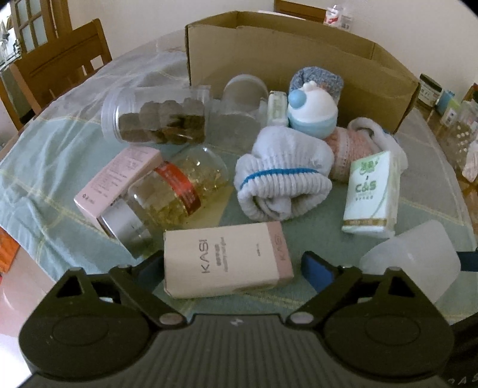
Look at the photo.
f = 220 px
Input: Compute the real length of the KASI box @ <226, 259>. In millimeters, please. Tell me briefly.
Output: Probably 76 millimeters.
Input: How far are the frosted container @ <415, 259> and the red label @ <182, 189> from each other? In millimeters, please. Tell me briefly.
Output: approx 166 millimeters
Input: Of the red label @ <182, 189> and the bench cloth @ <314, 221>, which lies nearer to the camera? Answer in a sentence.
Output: The red label is nearer the lens.
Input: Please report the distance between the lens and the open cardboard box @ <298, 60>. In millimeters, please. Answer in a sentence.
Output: I'd say 202 millimeters.
